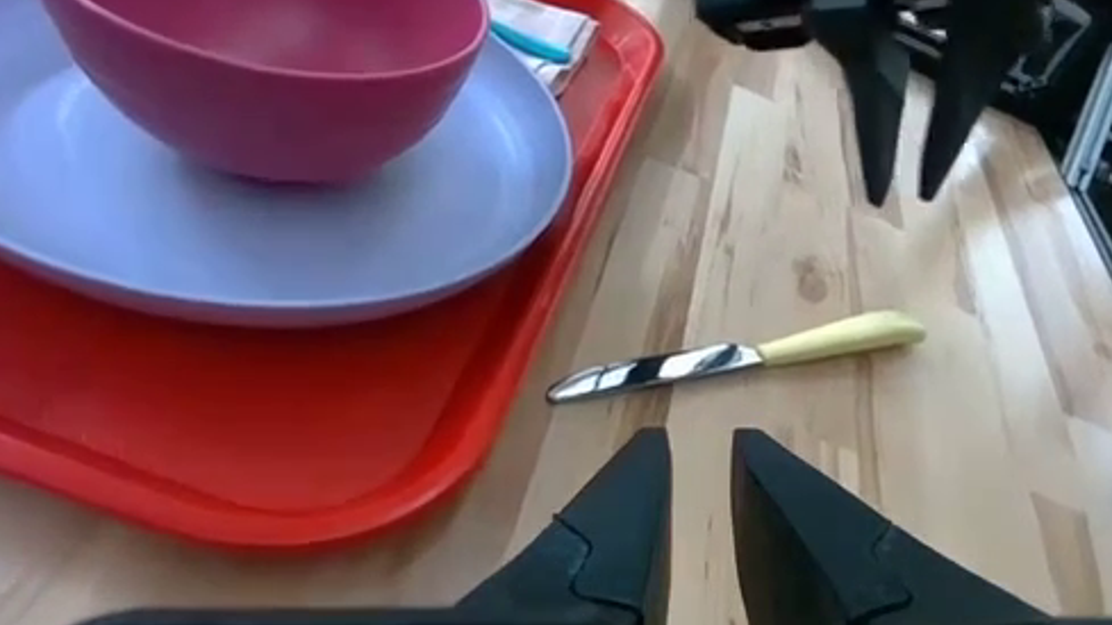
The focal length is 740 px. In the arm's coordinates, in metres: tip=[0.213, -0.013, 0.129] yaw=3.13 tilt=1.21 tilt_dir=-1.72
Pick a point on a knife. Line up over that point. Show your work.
Knife: pixel (740, 357)
Going straight down, the gripper lands: below the image
Gap right in the image ~ 0.080 m
Gap up in the image ~ 0.176 m
Image right, in the arm's axes = (cos(yaw), sin(yaw)) = (cos(3.13), sin(3.13)) = (-1.000, 0.012)
Image up, in the arm's axes = (-sin(yaw), cos(yaw)) = (-0.012, -1.000)
Move = gap right * image right + gap up * image up = 0.080 * (-1.000, 0.012) + 0.176 * (-0.012, -1.000) = (-0.082, -0.175) m
Target = tip + move = (0.213, -0.013) + (-0.082, -0.175) = (0.131, -0.188) m
Length of the move = sqrt((-0.082)**2 + (-0.175)**2) = 0.193 m
Lined up already (within 0.02 m)? 0.193 >= 0.02, so no
